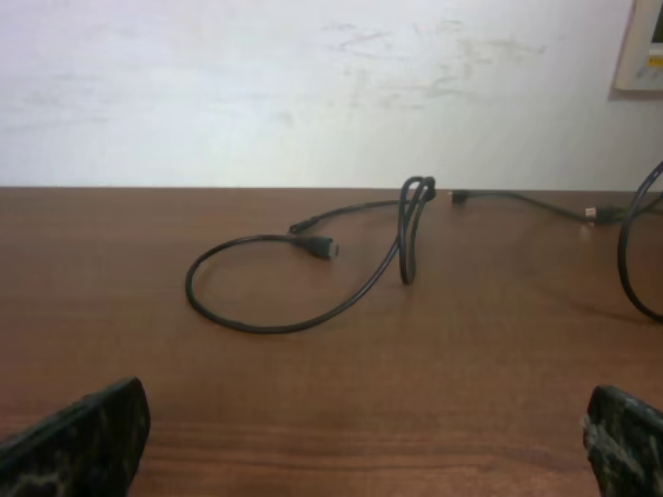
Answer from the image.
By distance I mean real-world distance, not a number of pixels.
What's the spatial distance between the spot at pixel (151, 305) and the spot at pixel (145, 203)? 231 millimetres
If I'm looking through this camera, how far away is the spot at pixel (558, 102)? 549 millimetres
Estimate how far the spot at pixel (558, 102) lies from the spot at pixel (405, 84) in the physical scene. 199 millimetres
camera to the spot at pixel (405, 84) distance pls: 553 millimetres
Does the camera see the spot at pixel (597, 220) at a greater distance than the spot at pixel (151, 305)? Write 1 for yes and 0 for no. 1
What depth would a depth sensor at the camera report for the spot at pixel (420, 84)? 551 millimetres
